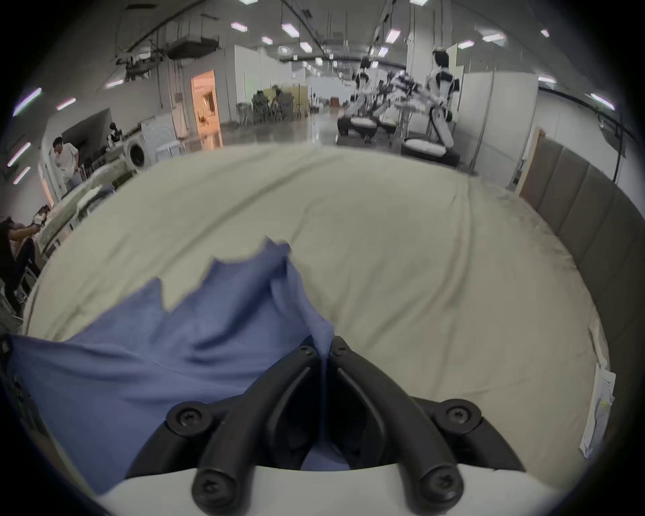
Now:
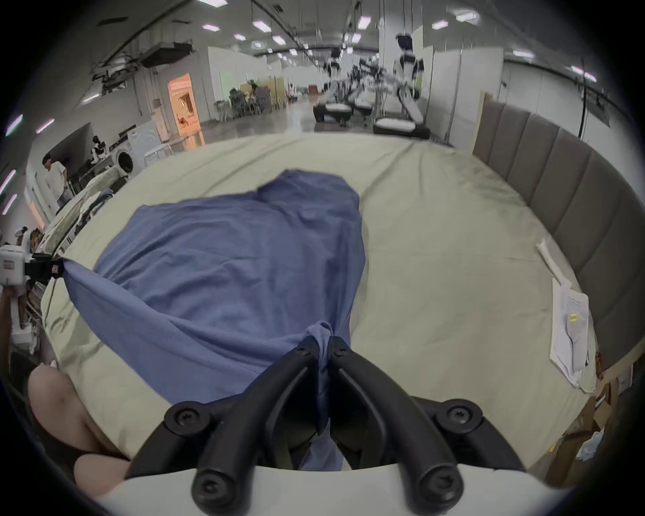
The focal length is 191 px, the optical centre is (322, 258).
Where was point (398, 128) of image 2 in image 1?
[427, 151]
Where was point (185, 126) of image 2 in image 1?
[204, 125]
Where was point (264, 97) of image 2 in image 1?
[287, 103]
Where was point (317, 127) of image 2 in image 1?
[339, 141]
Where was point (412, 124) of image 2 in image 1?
[443, 148]
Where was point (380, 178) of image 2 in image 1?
[468, 241]
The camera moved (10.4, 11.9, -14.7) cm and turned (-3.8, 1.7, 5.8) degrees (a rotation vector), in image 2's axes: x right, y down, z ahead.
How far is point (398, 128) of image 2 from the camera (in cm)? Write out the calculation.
Match in image 1: (427, 151)
Lens distortion: too large to triangulate
Estimated depth ≈ 182.0 cm
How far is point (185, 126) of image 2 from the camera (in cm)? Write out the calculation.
Match in image 1: (204, 125)
Lens distortion: too large to triangulate
Estimated depth ≈ 513.9 cm
